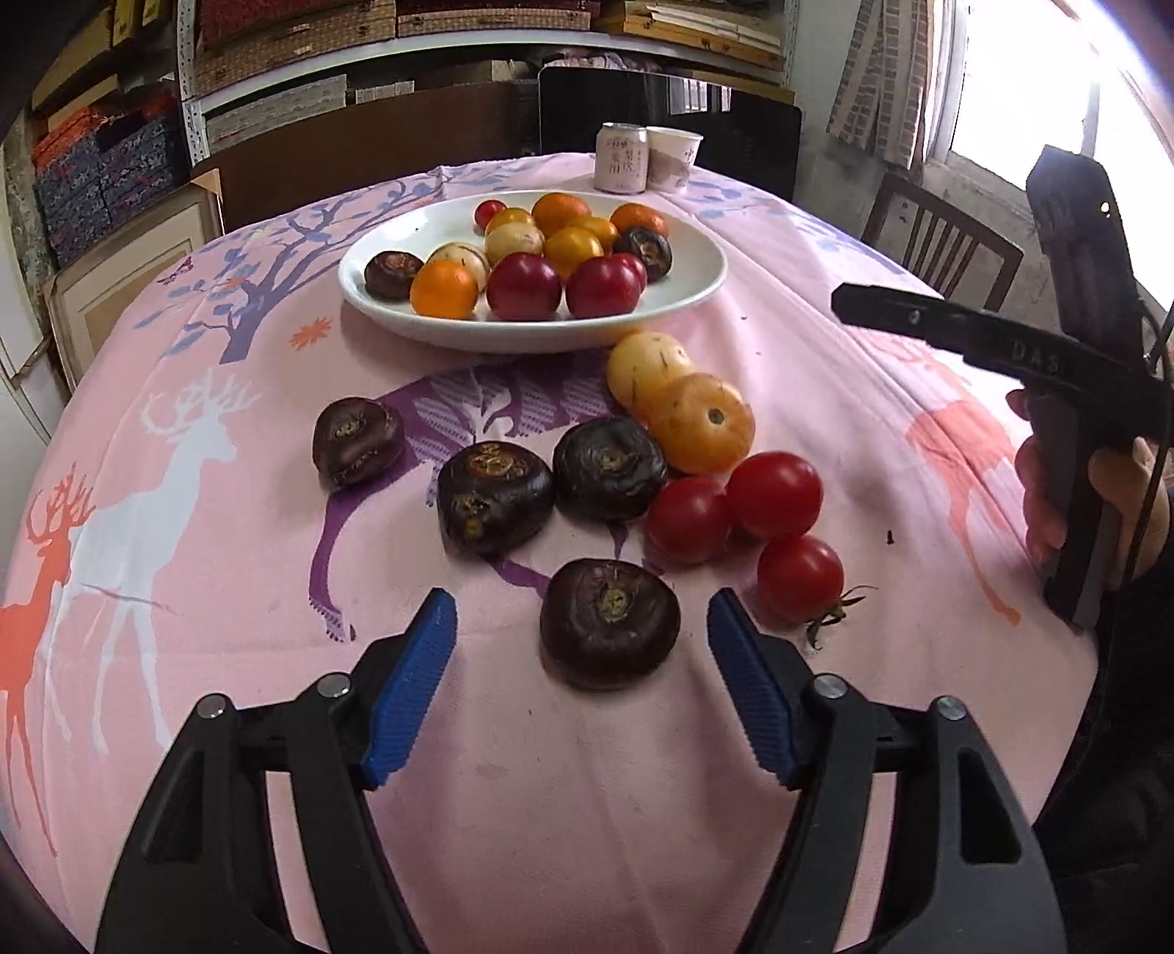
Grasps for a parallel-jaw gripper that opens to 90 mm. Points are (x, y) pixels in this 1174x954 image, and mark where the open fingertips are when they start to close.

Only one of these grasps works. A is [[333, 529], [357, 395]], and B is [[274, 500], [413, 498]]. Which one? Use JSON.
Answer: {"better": "A", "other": "slips"}

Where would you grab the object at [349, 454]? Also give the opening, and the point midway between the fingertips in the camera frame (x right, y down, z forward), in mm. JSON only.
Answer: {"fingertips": [[297, 484], [428, 419]], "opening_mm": 65, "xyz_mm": [-93, -14, 176]}

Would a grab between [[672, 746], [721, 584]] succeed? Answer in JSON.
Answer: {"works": false, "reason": "misses"}

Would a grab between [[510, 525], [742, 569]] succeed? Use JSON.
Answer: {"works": false, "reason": "misses"}

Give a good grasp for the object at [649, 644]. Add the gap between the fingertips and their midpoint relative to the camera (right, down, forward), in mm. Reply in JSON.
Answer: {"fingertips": [[509, 602], [706, 653]], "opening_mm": 64, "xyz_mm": [8, 45, 134]}

